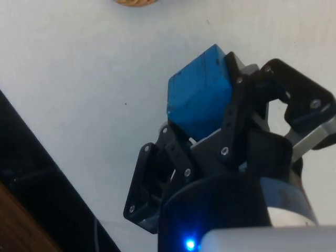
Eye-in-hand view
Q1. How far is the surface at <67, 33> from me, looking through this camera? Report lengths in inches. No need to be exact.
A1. 16

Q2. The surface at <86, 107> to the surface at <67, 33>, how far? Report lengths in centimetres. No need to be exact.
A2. 11

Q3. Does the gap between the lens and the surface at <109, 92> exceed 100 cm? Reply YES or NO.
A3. NO

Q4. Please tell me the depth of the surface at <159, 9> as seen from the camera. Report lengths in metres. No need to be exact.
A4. 0.37

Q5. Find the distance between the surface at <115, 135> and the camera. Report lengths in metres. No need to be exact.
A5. 0.51

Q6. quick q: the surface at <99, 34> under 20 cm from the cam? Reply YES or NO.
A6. NO

